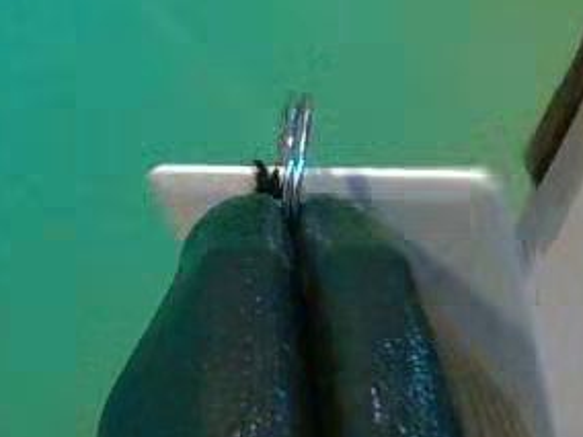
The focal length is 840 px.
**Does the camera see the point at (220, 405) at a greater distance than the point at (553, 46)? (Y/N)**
N

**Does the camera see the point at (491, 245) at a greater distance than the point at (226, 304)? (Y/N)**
Y

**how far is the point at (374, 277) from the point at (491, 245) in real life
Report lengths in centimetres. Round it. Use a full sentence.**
Going straight from the point at (491, 245) to the point at (374, 277) covers 4 centimetres.

